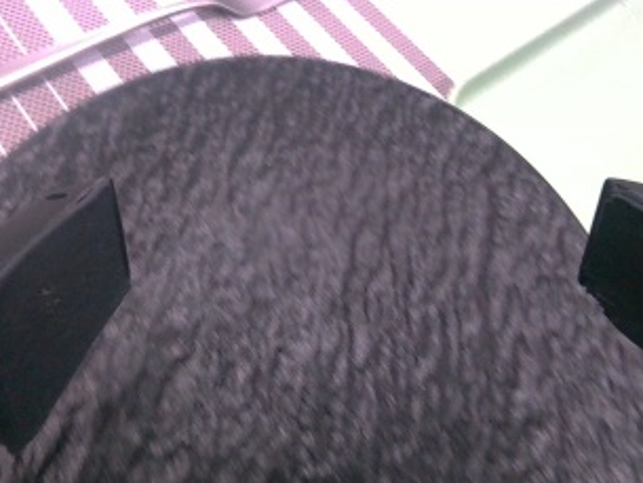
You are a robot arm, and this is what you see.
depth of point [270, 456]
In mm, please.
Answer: About 127 millimeters
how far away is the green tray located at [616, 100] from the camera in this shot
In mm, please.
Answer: About 225 millimeters
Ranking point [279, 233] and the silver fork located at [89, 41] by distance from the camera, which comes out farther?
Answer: The silver fork located at [89, 41]
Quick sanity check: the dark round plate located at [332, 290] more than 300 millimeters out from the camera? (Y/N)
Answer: N
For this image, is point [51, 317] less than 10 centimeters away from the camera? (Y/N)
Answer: Y
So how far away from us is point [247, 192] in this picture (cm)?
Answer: About 15.2 centimeters
